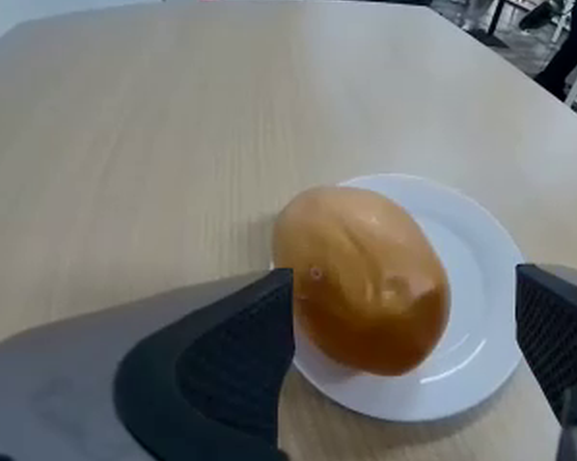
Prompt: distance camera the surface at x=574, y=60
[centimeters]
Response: 103.5

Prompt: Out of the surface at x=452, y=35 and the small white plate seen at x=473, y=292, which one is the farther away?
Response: surface at x=452, y=35

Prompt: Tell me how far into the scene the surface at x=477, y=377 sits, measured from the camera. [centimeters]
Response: 13.2

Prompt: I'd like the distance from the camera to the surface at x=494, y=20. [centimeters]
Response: 183.1

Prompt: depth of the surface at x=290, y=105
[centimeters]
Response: 27.7

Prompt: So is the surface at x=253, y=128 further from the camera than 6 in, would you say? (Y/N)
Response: Y

